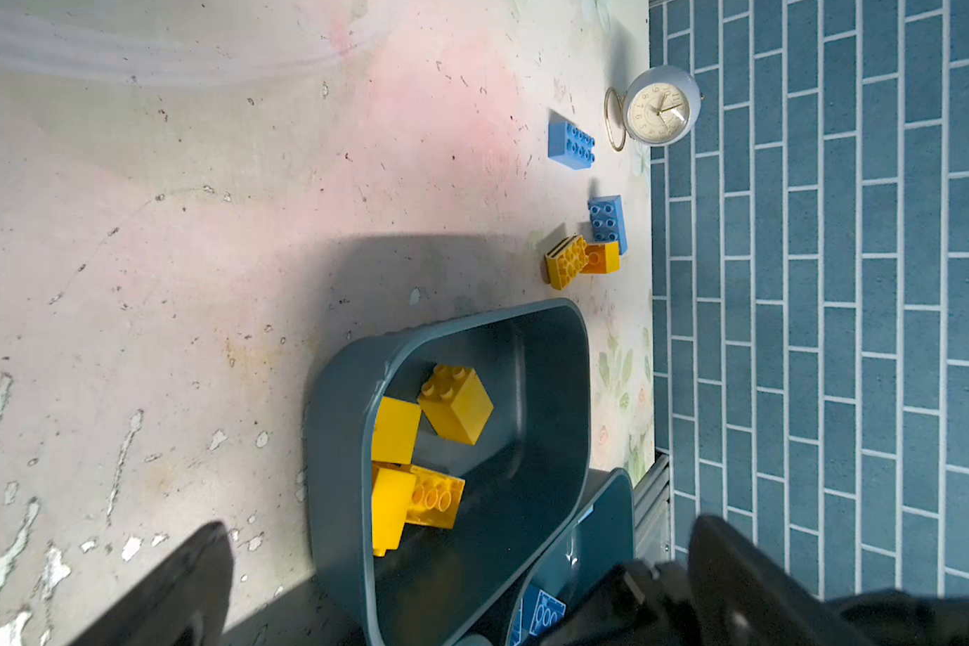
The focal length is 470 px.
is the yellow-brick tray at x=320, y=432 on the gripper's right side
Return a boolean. false
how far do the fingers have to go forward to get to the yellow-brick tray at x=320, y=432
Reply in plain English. Ignoring sideways offset, the yellow-brick tray at x=320, y=432 is ahead of the fingertips along the tool axis by 0.123 meters.
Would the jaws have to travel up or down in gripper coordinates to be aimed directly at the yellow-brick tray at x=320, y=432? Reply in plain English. In the end effector's frame, pointing straight at the yellow-brick tray at x=320, y=432 requires the gripper to move down.
